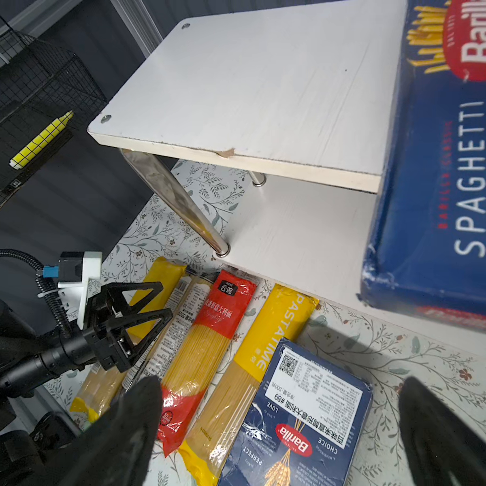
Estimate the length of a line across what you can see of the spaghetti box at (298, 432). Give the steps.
True size ≈ 13.9 cm
Endpoints: (248, 410), (352, 456)
Size in the image = √((352 - 248)² + (456 - 410)²) = 114 px
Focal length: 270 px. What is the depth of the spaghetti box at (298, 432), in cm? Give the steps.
Depth = focal length × true size / size in the image = 270 × 13.9 / 114 = 32.9 cm
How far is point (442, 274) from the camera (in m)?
0.10
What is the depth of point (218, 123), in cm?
22.9
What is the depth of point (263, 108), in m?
0.22
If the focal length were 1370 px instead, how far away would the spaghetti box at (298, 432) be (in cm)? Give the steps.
Depth = focal length × true size / size in the image = 1370 × 13.9 / 114 = 167.0 cm
